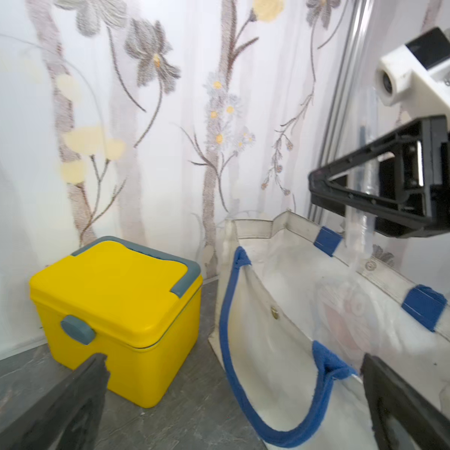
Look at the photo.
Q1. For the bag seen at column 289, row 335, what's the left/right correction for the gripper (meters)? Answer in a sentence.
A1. The TCP must translate sideways to align with the bag seen at column 289, row 335, by 0.050m to the right.

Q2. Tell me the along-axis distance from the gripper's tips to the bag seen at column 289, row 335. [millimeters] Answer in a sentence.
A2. Looking down the gripper's axis, the fingertips are behind the bag seen at column 289, row 335 by 99mm.

